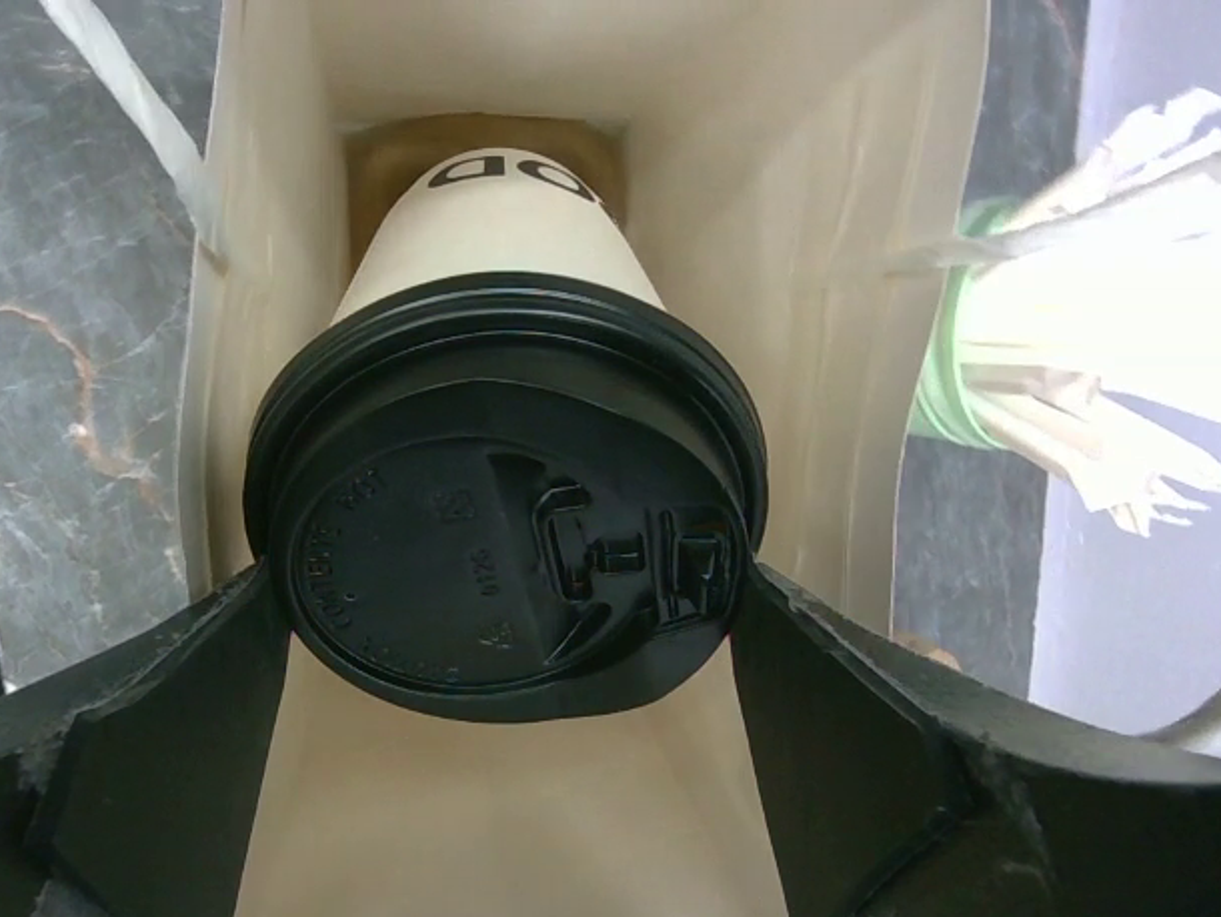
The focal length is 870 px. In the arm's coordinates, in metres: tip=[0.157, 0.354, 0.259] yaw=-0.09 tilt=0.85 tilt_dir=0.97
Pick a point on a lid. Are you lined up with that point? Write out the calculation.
Lid: at (507, 465)
Going straight down, the gripper lands at: (509, 580)
Offset right in the picture: about -0.010 m
Offset up in the picture: about 0.023 m
Picture right, in the arm's axes = (cos(yaw), sin(yaw)) = (cos(-0.09), sin(-0.09)) = (0.996, -0.090)
Picture up, in the arm's axes = (-sin(yaw), cos(yaw)) = (0.090, 0.996)
Move = offset right * picture right + offset up * picture up = -0.010 * (0.996, -0.090) + 0.023 * (0.090, 0.996) = (-0.008, 0.024) m
Target = tip + move = (0.157, 0.354) + (-0.008, 0.024) = (0.149, 0.378) m
Distance to move = sqrt((-0.008)^2 + 0.024^2) = 0.025 m
Lined up (within 0.02 m)? 0.025 >= 0.02, so no
